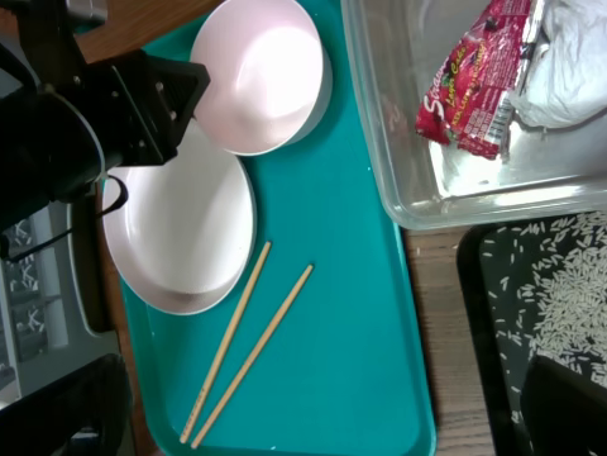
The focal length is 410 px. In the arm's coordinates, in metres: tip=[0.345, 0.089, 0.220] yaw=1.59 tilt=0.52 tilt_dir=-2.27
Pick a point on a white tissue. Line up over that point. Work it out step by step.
White tissue: pixel (584, 71)
Spot straight below the gripper: (447, 248)
Offset right in the picture ≈ 0.075 m
Offset up in the picture ≈ 0.109 m
Picture right, in the arm's axes = (cos(yaw), sin(yaw)) = (cos(1.59), sin(1.59)) = (-0.019, 1.000)
Picture up, in the arm's axes = (-sin(yaw), cos(yaw)) = (-1.000, -0.019)
Move = offset right * picture right + offset up * picture up = 0.075 * (-0.019, 1.000) + 0.109 * (-1.000, -0.019) = (-0.110, 0.073) m
Target = tip + move = (0.345, 0.089) + (-0.110, 0.073) = (0.235, 0.162) m
Distance to move = sqrt((-0.110)^2 + 0.073^2) = 0.132 m
Lined up to begin with (within 0.02 m)? 0.132 >= 0.02, so no
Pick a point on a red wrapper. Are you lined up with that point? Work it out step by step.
Red wrapper: pixel (467, 112)
Spot straight below the gripper: (447, 248)
Offset right in the picture ≈ 0.013 m
Offset up in the picture ≈ 0.094 m
Picture right, in the arm's axes = (cos(yaw), sin(yaw)) = (cos(1.59), sin(1.59)) = (-0.019, 1.000)
Picture up, in the arm's axes = (-sin(yaw), cos(yaw)) = (-1.000, -0.019)
Move = offset right * picture right + offset up * picture up = 0.013 * (-0.019, 1.000) + 0.094 * (-1.000, -0.019) = (-0.094, 0.011) m
Target = tip + move = (0.345, 0.089) + (-0.094, 0.011) = (0.251, 0.100) m
Distance to move = sqrt((-0.094)^2 + 0.011^2) = 0.095 m
Lined up (within 0.02 m)? 0.095 >= 0.02, so no
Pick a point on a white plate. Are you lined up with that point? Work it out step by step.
White plate: pixel (180, 233)
Spot straight below the gripper: (447, 248)
Offset right in the picture ≈ -0.257 m
Offset up in the picture ≈ -0.003 m
Picture right, in the arm's axes = (cos(yaw), sin(yaw)) = (cos(1.59), sin(1.59)) = (-0.019, 1.000)
Picture up, in the arm's axes = (-sin(yaw), cos(yaw)) = (-1.000, -0.019)
Move = offset right * picture right + offset up * picture up = -0.257 * (-0.019, 1.000) + (-0.003) * (-1.000, -0.019) = (0.008, -0.257) m
Target = tip + move = (0.345, 0.089) + (0.008, -0.257) = (0.353, -0.168) m
Distance to move = sqrt(0.008^2 + (-0.257)^2) = 0.257 m
Lined up (within 0.02 m)? 0.257 >= 0.02, so no
